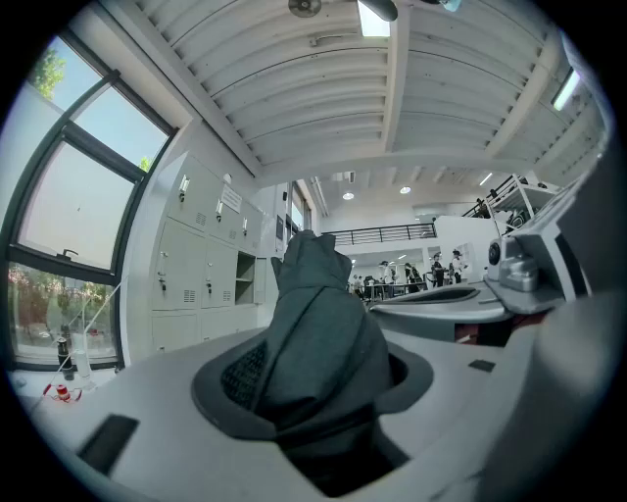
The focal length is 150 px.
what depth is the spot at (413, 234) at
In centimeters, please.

604.3 cm.

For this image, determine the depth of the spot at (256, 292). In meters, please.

1.214 m.

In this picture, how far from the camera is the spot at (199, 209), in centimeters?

72.5 cm.

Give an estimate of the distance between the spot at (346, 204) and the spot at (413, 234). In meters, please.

3.494 m.

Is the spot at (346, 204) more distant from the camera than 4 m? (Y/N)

Y.

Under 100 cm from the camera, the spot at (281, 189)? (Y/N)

N.

